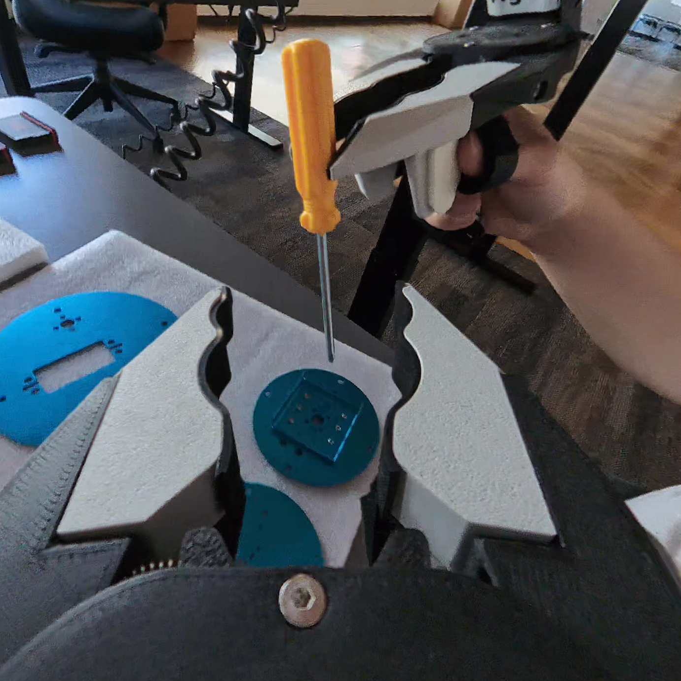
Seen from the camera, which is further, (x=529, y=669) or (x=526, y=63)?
(x=526, y=63)

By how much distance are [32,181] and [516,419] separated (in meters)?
0.45

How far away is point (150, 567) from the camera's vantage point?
0.215 feet

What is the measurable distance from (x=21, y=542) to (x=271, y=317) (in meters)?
0.25

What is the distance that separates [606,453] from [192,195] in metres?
1.72

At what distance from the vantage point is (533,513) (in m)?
0.07

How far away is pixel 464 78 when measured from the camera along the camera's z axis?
0.563 feet

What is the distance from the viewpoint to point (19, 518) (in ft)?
0.20

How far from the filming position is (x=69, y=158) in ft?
1.26

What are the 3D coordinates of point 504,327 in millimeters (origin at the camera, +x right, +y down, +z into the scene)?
(599, -57, 1525)

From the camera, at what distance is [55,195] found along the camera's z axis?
1.118 ft

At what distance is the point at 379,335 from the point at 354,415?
2.054ft

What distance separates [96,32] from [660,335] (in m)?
1.92

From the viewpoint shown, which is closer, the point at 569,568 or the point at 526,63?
the point at 569,568

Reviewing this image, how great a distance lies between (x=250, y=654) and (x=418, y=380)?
6.1 centimetres

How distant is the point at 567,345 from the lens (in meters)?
1.55

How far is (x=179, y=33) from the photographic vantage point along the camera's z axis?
2.77 metres

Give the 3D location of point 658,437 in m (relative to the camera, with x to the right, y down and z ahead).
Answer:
(0.992, 0.298, 1.344)

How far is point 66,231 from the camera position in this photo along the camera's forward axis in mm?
315

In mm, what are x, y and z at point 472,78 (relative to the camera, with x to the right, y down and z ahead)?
(56, -113, 170)
